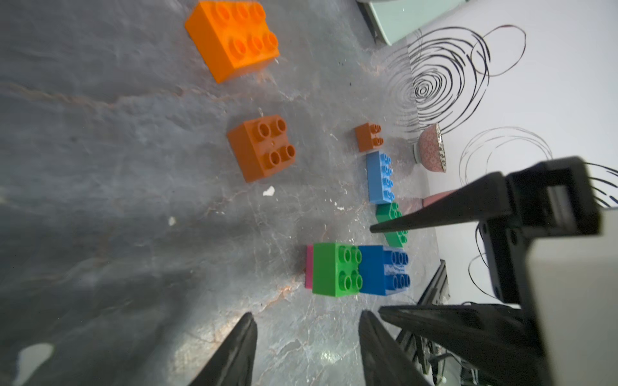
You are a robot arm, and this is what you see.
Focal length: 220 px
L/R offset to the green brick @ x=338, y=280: 2 cm right
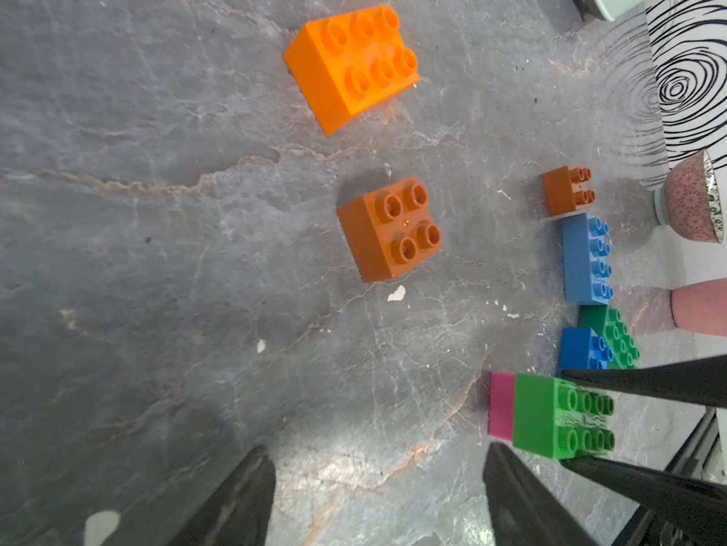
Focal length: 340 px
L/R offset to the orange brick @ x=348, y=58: 1 cm left
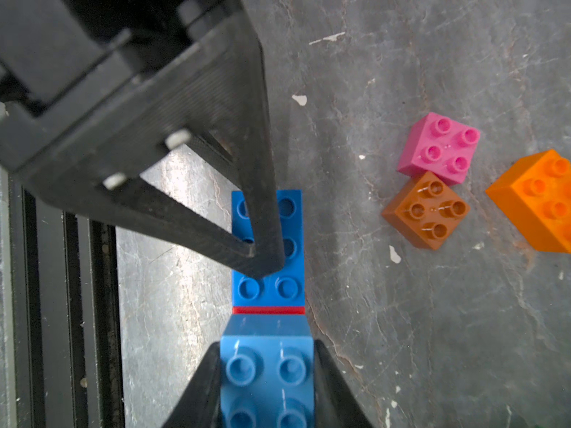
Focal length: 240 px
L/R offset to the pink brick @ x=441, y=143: 10 cm right
